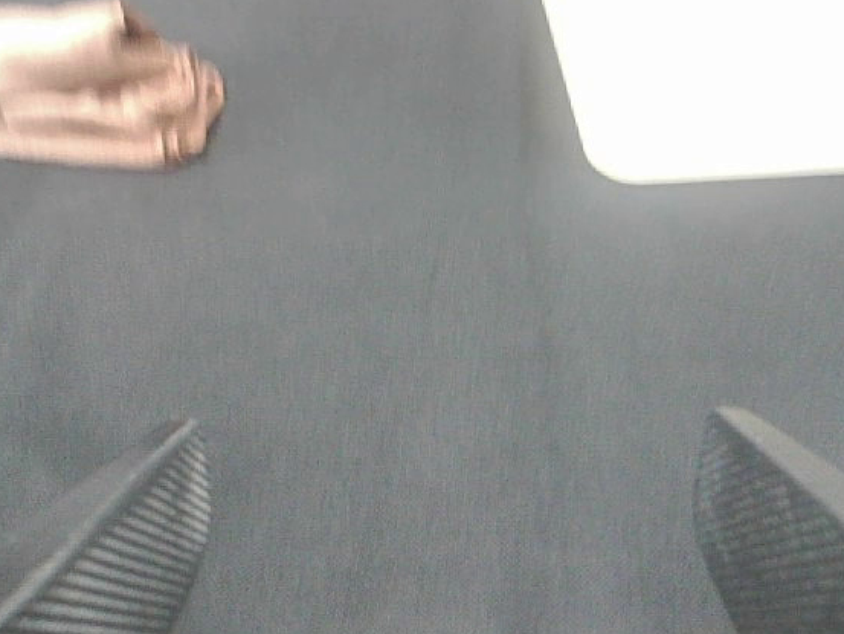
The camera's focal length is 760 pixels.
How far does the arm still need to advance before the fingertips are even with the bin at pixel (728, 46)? Approx. 28.2 cm.
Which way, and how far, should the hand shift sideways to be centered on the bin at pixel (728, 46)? Around 14.2 cm to the right.
